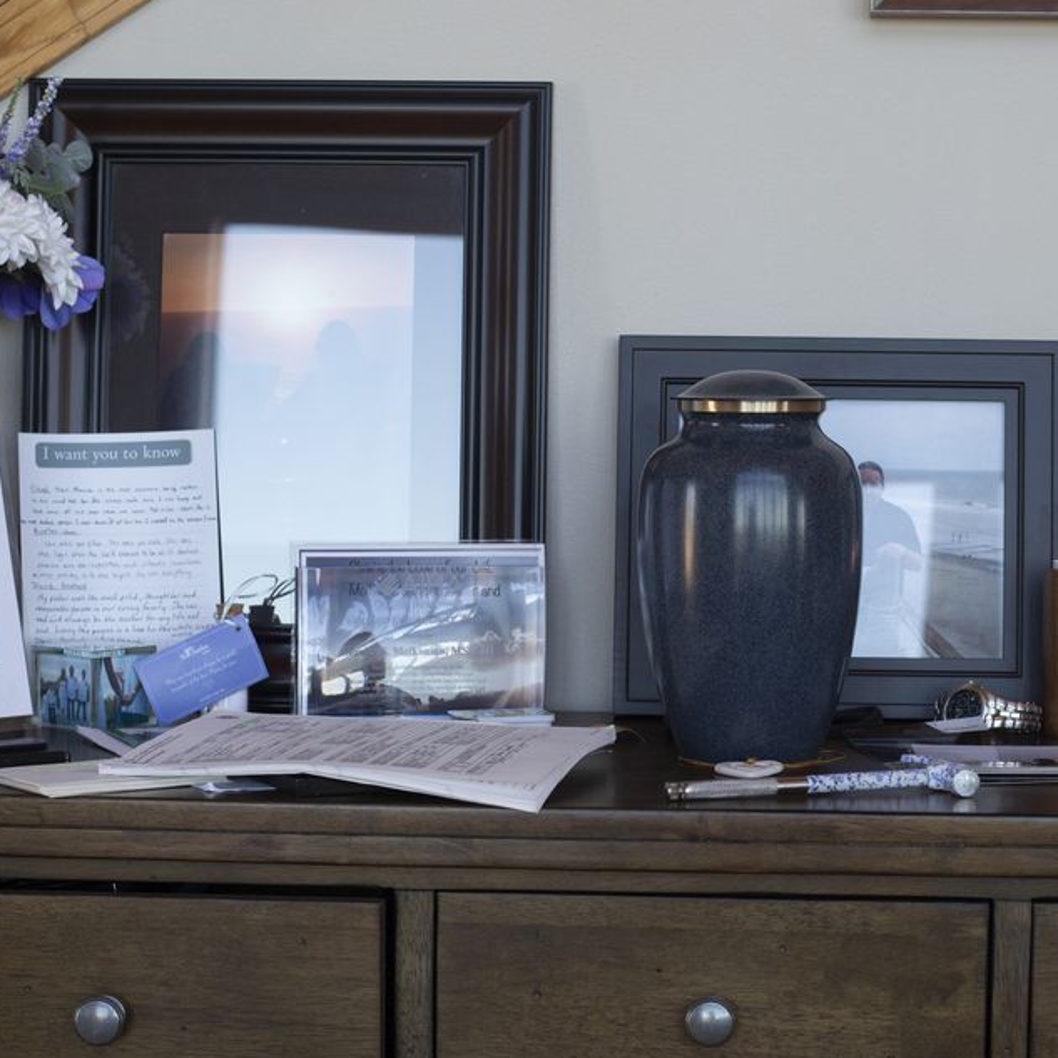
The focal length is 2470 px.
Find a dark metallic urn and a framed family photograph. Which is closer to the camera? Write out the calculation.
Dark metallic urn: pixel (747, 569), depth ≈ 163.1 cm
Framed family photograph: pixel (315, 303), depth ≈ 190.3 cm
Depths: 163.1 < 190.3
Answer: dark metallic urn
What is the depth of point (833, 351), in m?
1.888
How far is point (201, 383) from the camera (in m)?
1.901
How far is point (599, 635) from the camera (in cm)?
193.1
